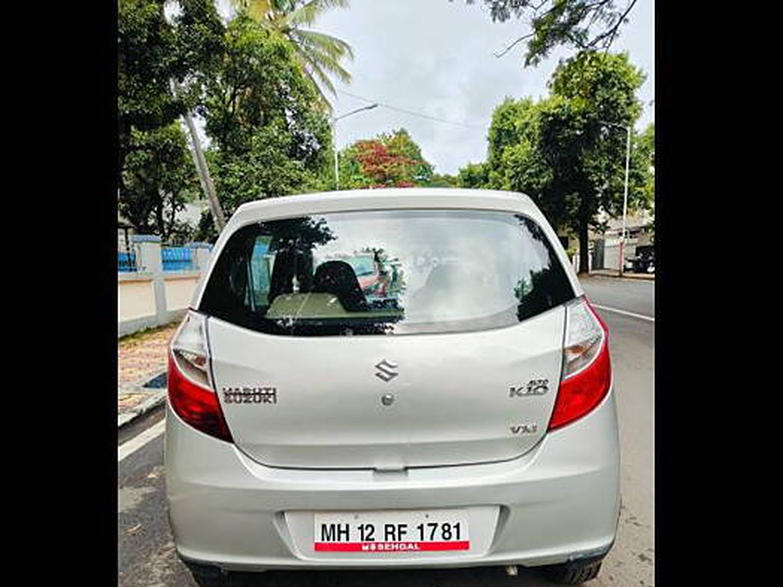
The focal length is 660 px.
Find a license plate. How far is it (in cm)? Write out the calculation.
Pixel: (391, 531)
Endpoints: (313, 531), (469, 531)
Apparent size = 469 − 313 = 156 px
True size ≈ 49.8 cm
Depth = focal length × true size ÷ apparent size = 660 × 49.8 ÷ 156 = 210.7 cm
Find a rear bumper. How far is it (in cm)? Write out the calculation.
Pixel: (519, 492)
Endpoints: (170, 510), (618, 496)
Apparent size = √((618 − 170)² + (510 − 496)²) = 448 px
True size ≈ 145.5 cm
Depth = focal length × true size ÷ apparent size = 660 × 145.5 ÷ 448 = 214.4 cm
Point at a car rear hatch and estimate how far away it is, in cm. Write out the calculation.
Pixel: (390, 344)
Endpoints: (211, 347), (563, 330)
Apparent size = √((563 − 211)² + (347 − 330)²) = 352 px
True size ≈ 114.9 cm
Depth = focal length × true size ÷ apparent size = 660 × 114.9 ÷ 352 = 215.4 cm
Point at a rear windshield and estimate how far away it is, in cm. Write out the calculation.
Pixel: (385, 273)
Endpoints: (209, 279), (561, 267)
Apparent size = √((561 − 209)² + (279 − 267)²) = 352 px
True size ≈ 126.2 cm
Depth = focal length × true size ÷ apparent size = 660 × 126.2 ÷ 352 = 236.6 cm
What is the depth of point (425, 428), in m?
2.125
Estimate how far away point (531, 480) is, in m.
2.121
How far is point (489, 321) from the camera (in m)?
2.206
